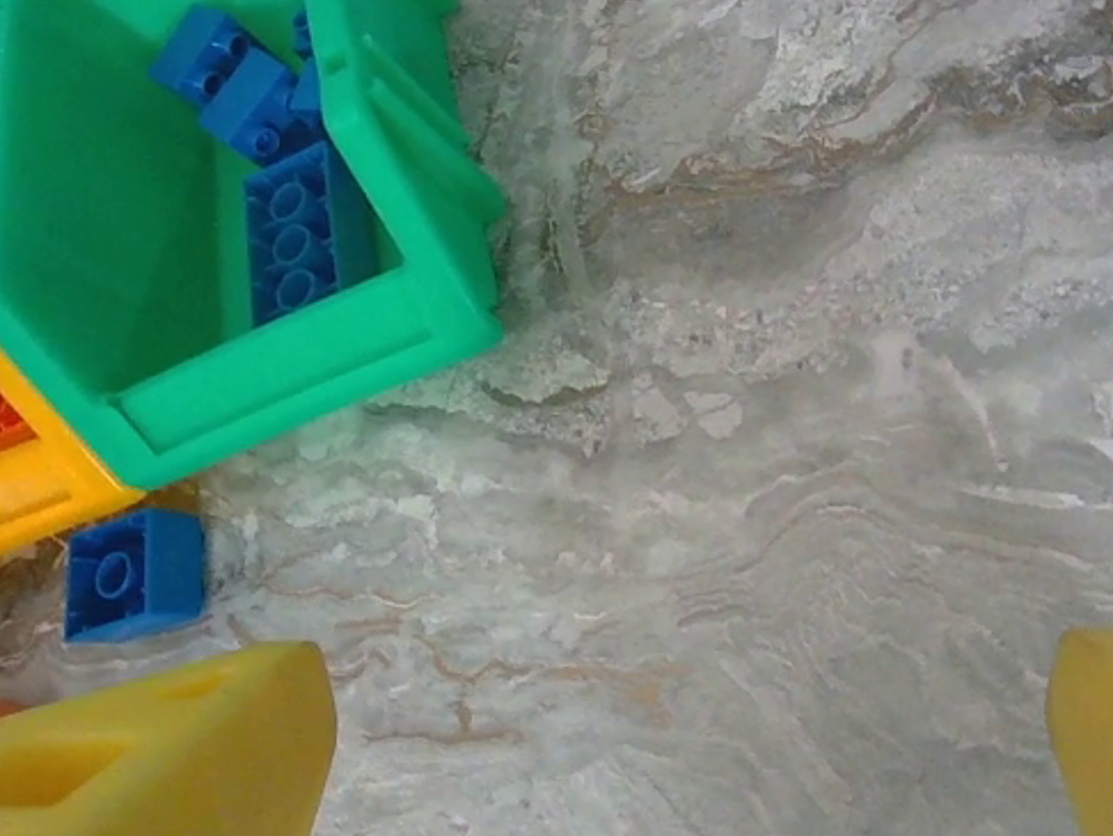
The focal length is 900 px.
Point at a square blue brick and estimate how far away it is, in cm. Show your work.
Position in the image: (136, 569)
Edges: (67, 576), (202, 576)
Span in pixels = 202 - 67 = 135 px
True span: about 3.9 cm
Depth = focal length * true span / span in pixels = 900 * 3.9 / 135 = 26.0 cm
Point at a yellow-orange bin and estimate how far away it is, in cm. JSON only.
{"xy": [24, 477], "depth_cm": 25.3}
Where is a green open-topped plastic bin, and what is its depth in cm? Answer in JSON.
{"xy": [106, 269], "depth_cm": 25.9}
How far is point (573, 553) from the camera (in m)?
0.234
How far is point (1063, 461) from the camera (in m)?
0.200
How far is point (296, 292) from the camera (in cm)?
26.6
